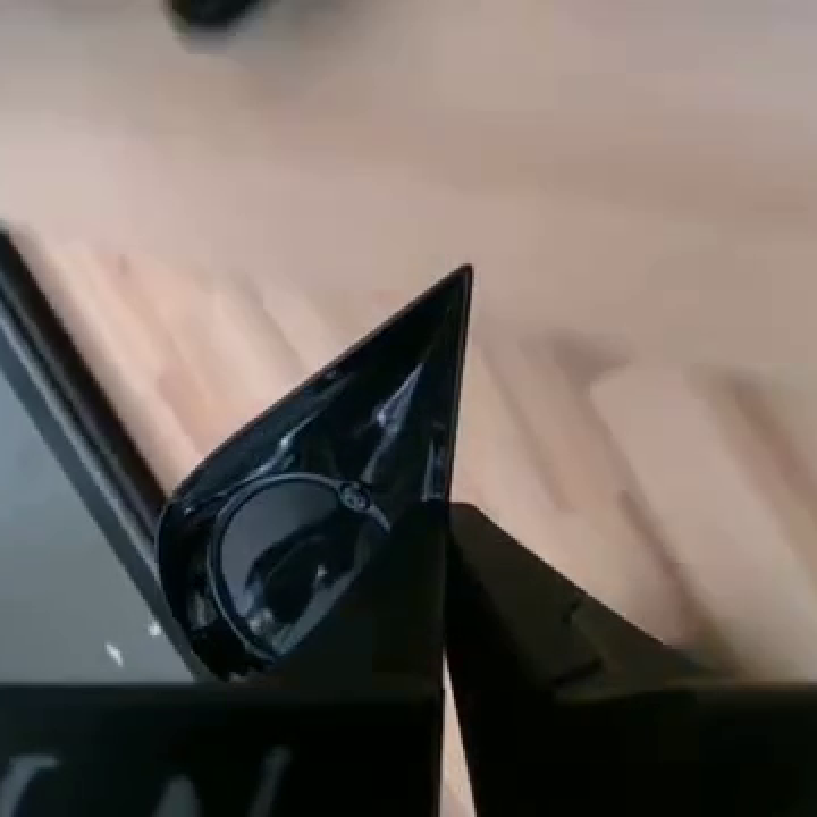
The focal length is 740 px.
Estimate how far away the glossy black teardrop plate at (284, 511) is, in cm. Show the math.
Physical size ≈ 6.9 cm
Edge pixels: (177, 624), (464, 345)
Apparent size = √((464 − 177)² + (624 − 345)²) = 400 px
Distance from the camera = focal length × physical size / apparent size = 740 × 6.9 / 400 = 12.8 cm
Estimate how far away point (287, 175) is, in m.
0.202
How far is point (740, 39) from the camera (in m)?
0.152
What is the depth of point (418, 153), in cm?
18.5
